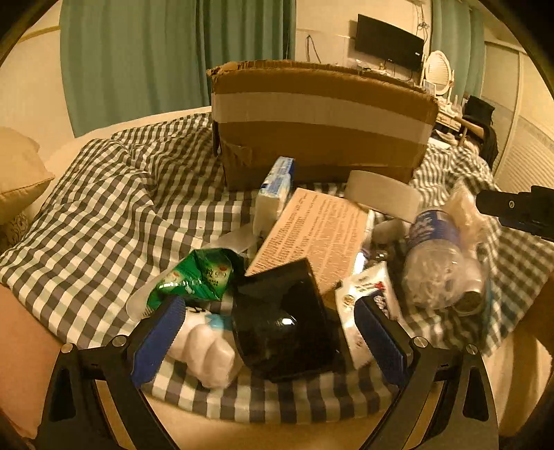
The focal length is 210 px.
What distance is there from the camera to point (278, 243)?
0.16 meters

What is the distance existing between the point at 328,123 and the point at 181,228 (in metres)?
0.18

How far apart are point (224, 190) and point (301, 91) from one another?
0.15 metres

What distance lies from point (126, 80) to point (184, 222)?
1.19m

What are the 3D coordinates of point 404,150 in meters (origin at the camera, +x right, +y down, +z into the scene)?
(0.169, -0.108, 0.210)

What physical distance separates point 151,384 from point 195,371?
0.04 metres

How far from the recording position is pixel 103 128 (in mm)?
517

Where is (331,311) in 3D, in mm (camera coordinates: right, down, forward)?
(40, 47, 126)

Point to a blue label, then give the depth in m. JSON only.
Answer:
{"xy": [434, 227], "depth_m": 0.147}

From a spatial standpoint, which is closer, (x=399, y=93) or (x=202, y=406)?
(x=202, y=406)

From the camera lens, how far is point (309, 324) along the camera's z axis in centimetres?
10.3

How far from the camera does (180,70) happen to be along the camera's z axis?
4.136 feet

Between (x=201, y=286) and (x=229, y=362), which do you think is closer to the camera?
(x=229, y=362)

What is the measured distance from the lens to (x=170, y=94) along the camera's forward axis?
123.3 cm

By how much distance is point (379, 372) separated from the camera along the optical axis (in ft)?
0.37

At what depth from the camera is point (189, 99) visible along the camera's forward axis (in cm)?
158.2

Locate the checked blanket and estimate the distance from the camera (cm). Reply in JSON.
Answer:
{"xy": [114, 194], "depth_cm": 20.1}

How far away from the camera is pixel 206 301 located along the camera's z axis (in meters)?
0.13

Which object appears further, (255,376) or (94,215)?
(94,215)
